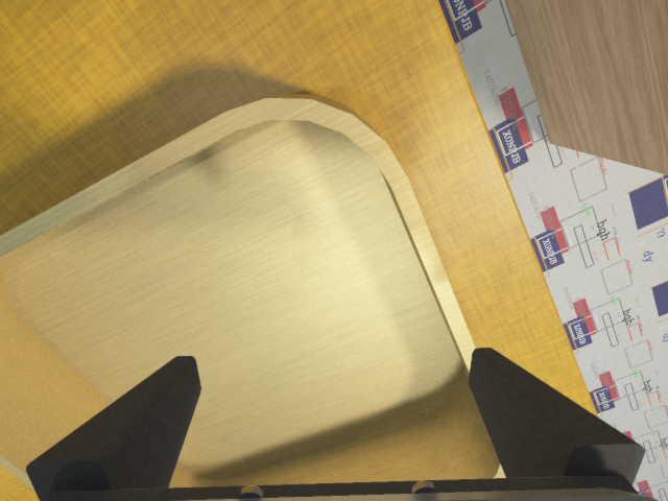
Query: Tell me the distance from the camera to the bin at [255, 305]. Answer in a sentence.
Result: The camera is 9.7 inches from the bin at [255, 305].
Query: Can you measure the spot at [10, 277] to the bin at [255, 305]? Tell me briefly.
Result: Around 6.4 inches, point to point.
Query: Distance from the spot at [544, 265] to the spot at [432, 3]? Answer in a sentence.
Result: It's about 37.6 inches.
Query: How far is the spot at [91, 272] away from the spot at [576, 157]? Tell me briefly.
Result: Close to 38.5 inches.
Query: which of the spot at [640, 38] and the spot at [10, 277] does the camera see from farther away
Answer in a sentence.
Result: That's the spot at [640, 38].
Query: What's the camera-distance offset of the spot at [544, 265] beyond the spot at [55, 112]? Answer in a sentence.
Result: My estimate is 30.1 inches.
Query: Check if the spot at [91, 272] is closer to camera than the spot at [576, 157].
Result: yes
